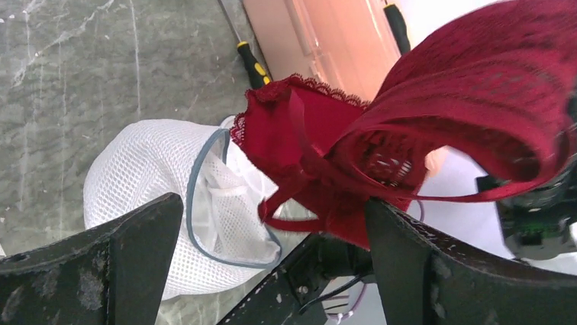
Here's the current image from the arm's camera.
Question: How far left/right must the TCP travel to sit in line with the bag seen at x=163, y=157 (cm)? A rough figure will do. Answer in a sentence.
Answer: The side offset from the fingertips to the bag seen at x=163, y=157 works out to 10 centimetres to the left.

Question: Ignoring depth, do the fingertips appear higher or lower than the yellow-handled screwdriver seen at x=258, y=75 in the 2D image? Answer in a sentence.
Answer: The fingertips are lower in the 2D image.

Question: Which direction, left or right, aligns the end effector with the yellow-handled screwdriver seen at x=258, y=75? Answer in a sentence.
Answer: In the photo, the yellow-handled screwdriver seen at x=258, y=75 is found to the left of the gripper.

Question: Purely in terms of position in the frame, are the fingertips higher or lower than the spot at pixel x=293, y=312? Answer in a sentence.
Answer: In the frame, the fingertips appear higher than the spot at pixel x=293, y=312.

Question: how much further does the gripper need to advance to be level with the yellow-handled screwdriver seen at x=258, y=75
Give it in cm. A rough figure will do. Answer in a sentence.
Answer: Looking down the gripper's axis, the fingertips are behind the yellow-handled screwdriver seen at x=258, y=75 by 36 centimetres.

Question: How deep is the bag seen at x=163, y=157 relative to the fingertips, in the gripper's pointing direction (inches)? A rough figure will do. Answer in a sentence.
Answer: The along-axis distance from the fingertips to the bag seen at x=163, y=157 works out to 4 inches.

